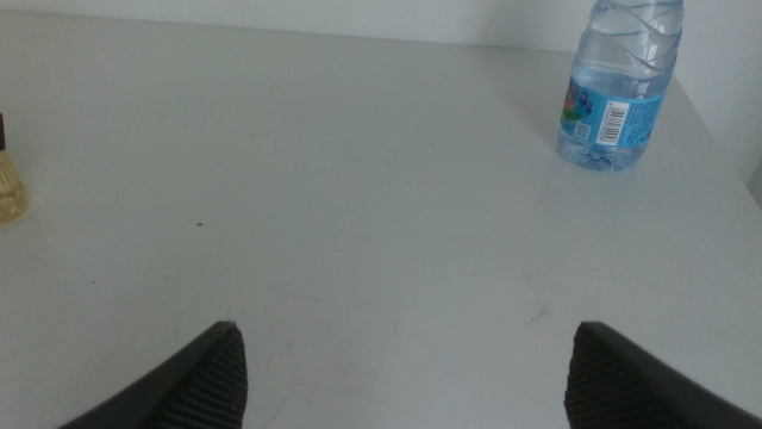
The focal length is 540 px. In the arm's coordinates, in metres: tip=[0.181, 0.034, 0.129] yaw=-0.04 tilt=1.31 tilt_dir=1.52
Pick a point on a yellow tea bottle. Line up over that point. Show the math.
Yellow tea bottle: pixel (14, 203)
Going straight down, the gripper lands: below the image
Offset right in the image ≈ -0.245 m
Offset up in the image ≈ 0.215 m
Image right, in the arm's axes = (cos(yaw), sin(yaw)) = (cos(-0.04), sin(-0.04)) = (0.999, -0.040)
Image up, in the arm's axes = (-sin(yaw), cos(yaw)) = (0.040, 0.999)
Move = offset right × image right + offset up × image up = -0.245 × (0.999, -0.040) + 0.215 × (0.040, 0.999) = (-0.236, 0.225) m
New position = tip + move = (0.181, 0.034) + (-0.236, 0.225) = (-0.055, 0.259) m
Length of the move = √((-0.236)² + 0.225²) = 0.326 m
Lined up to begin with (within 0.02 m)? 0.326 ≥ 0.02, so no
